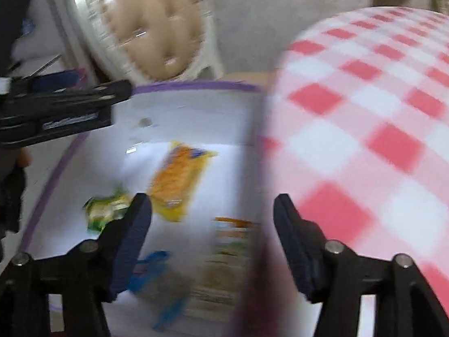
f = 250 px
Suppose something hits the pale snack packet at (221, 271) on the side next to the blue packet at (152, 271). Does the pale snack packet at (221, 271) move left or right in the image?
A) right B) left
A) right
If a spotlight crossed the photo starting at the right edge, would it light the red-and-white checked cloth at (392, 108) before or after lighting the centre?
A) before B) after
A) before
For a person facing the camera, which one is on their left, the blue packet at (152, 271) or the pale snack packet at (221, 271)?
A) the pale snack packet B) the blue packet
A) the pale snack packet
